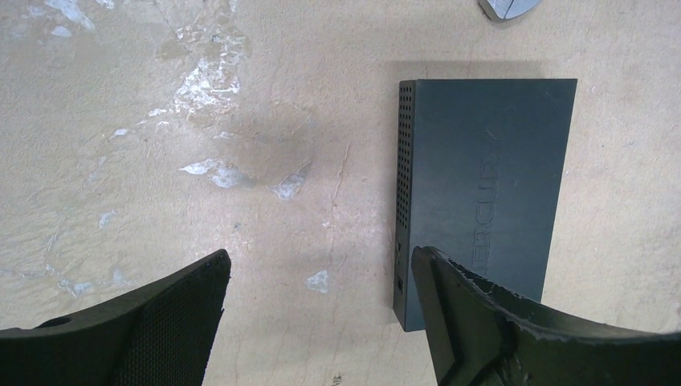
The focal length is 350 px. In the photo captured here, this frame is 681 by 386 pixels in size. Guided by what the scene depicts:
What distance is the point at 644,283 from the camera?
0.29m

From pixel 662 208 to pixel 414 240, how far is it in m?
0.21

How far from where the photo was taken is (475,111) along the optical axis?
0.628 ft

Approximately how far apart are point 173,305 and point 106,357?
0.090 ft

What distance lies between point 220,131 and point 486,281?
6.24 inches

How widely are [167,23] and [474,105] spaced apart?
0.551ft

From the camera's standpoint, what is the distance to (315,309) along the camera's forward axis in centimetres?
23.8

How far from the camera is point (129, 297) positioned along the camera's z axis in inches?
3.49

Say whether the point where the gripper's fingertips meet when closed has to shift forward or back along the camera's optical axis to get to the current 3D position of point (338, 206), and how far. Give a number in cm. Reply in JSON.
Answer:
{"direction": "forward", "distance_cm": 7.2}

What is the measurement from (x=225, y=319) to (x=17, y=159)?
0.15 metres

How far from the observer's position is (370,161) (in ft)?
0.71

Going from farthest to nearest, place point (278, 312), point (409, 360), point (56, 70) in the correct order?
point (409, 360), point (278, 312), point (56, 70)

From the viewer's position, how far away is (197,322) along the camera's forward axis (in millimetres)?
108

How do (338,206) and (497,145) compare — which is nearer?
(497,145)

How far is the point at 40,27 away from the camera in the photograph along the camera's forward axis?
16.7 centimetres

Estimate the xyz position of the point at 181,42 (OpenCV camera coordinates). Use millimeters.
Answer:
(-86, -80, 179)

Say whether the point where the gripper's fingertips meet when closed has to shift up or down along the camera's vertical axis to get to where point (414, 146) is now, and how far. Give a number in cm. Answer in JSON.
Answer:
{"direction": "up", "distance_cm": 5.1}

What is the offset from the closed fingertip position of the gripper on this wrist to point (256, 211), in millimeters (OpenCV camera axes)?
(-47, -15, 64)

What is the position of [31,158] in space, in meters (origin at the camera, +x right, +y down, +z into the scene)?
(-0.168, -0.020, 0.182)

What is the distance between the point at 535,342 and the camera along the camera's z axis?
0.06 metres

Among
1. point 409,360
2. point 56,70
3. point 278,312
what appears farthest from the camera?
point 409,360

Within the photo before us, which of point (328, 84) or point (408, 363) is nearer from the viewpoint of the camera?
point (328, 84)

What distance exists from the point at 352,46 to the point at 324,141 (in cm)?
5.6

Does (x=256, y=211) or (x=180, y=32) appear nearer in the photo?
(x=180, y=32)

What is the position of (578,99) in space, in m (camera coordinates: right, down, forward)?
(0.155, -0.064, 0.228)

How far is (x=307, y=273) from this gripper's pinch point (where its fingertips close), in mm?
87

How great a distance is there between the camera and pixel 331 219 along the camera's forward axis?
0.22 m
